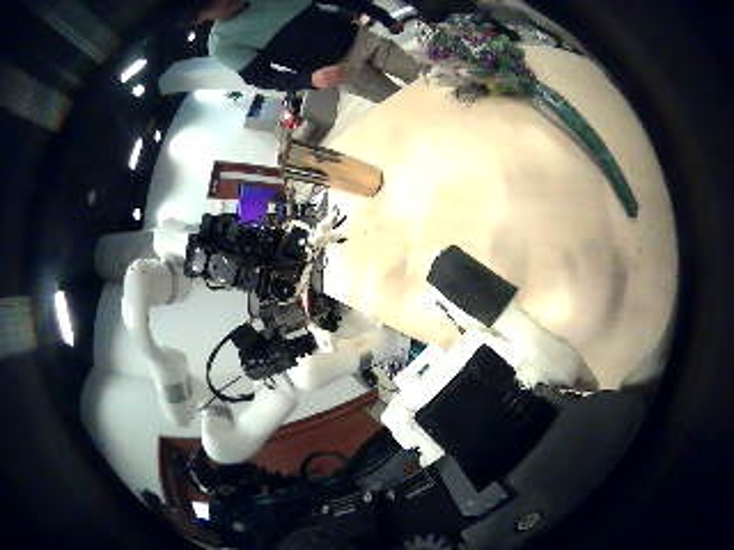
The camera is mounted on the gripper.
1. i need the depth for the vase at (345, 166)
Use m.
approximately 0.410 metres
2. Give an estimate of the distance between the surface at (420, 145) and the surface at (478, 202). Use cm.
approximately 22.5 centimetres
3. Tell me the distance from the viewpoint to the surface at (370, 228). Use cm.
approximately 54.2 centimetres
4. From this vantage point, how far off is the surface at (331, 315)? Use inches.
approximately 82.3 inches
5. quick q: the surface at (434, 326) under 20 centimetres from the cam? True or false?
false
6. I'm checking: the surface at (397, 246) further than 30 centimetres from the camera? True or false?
true
